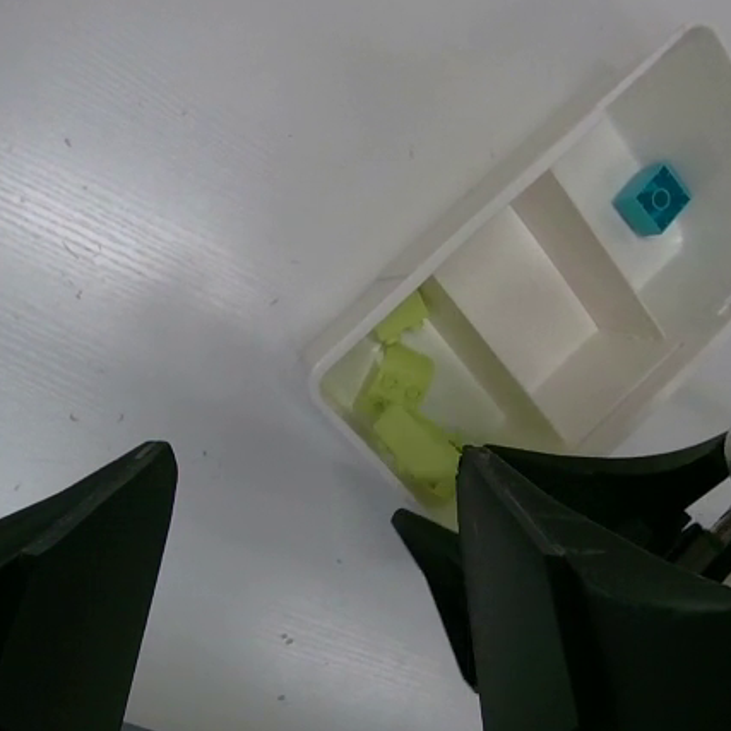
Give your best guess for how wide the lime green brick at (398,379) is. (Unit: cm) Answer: About 3.5 cm
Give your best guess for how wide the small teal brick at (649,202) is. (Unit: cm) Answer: About 4.1 cm
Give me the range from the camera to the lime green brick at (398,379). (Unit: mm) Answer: About 390 mm
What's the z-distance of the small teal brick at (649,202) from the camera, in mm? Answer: About 419 mm
